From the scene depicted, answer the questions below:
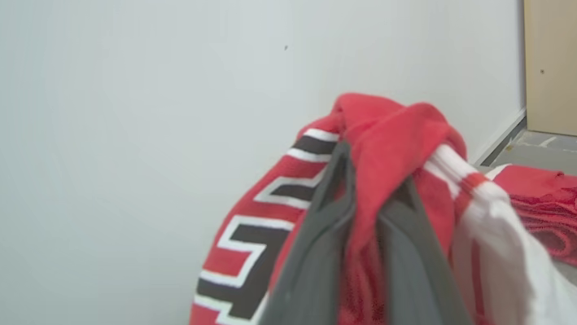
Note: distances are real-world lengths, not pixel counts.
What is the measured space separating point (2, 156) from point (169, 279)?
0.24m

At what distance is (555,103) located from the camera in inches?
44.15

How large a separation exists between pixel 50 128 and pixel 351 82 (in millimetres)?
458

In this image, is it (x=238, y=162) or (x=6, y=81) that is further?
(x=238, y=162)

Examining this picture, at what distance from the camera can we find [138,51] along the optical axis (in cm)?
49.1

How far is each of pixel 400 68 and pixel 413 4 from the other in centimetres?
13.9

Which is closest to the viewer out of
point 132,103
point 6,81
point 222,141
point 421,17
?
point 6,81

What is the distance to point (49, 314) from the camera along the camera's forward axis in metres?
0.48

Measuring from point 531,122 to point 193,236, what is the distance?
115.2cm

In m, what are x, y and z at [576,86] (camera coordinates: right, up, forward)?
(0.875, 0.229, 1.058)

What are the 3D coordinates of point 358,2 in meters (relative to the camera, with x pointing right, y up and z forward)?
(0.125, 0.291, 0.688)

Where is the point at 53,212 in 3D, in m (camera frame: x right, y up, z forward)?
(-0.249, -0.052, 0.468)

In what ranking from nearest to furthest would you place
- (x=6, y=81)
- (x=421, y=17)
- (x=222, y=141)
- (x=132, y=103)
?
(x=6, y=81) → (x=132, y=103) → (x=222, y=141) → (x=421, y=17)

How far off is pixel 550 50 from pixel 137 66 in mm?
1157

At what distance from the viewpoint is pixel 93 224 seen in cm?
49.5

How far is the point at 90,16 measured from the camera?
45.4cm

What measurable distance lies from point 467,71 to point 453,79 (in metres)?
0.07

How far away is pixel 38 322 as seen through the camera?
0.48 meters

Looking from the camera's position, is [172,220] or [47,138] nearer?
[47,138]

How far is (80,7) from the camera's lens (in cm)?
44.6

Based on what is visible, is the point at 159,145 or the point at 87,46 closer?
the point at 87,46

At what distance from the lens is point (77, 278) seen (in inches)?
19.46

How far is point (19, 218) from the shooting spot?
1.476ft
